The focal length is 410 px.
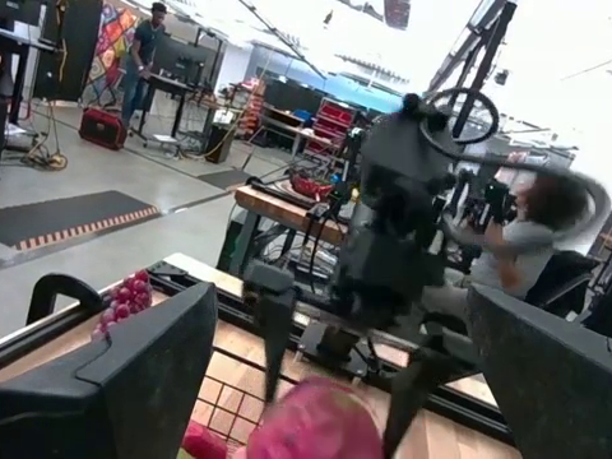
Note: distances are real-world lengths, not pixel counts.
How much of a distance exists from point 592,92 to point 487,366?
209.52 inches

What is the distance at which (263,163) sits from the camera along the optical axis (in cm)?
530.6

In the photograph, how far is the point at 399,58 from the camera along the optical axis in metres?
4.794

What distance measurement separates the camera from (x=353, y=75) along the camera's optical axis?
4930 millimetres

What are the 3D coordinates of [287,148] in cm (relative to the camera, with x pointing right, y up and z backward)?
(-23.5, 103.0, -526.4)

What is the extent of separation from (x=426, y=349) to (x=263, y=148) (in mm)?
5201

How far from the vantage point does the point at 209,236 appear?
3.260 meters

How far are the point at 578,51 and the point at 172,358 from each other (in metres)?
5.376

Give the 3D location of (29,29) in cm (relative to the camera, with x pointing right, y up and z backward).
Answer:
(-229.5, 165.9, -343.4)

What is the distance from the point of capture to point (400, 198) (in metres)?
0.281

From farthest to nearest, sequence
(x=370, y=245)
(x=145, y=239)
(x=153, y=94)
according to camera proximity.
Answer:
1. (x=153, y=94)
2. (x=145, y=239)
3. (x=370, y=245)

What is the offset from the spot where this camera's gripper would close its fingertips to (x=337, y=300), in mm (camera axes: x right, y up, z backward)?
(11, -31, -187)

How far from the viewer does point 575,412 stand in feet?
0.223

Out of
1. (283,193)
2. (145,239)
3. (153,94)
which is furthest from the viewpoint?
(153,94)

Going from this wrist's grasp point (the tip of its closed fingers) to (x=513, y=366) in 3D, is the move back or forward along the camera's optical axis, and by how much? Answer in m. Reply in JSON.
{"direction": "back", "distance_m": 0.024}

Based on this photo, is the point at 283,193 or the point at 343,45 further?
the point at 343,45

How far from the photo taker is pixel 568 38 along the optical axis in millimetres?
4181

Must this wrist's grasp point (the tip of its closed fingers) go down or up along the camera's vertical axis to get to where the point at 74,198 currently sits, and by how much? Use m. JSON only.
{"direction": "up", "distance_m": 0.252}

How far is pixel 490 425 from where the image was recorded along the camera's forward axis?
682 mm

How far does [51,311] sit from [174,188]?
3.601 meters

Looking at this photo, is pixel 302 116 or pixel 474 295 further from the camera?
pixel 302 116

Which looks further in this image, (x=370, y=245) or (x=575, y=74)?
(x=575, y=74)

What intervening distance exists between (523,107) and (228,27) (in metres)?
3.567

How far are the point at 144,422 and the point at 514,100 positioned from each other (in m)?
5.338

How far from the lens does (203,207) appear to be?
12.589 ft

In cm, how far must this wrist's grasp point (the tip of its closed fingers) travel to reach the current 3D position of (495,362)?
3.7

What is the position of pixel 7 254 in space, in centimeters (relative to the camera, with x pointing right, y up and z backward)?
(-155.3, -12.9, -214.3)
